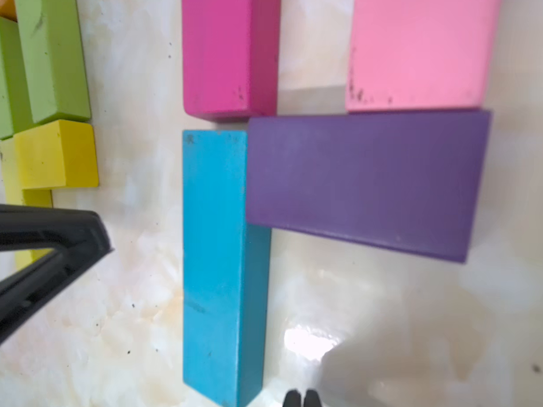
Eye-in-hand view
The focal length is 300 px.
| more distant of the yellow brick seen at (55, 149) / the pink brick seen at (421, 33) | the yellow brick |
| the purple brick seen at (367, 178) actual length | 6 centimetres |
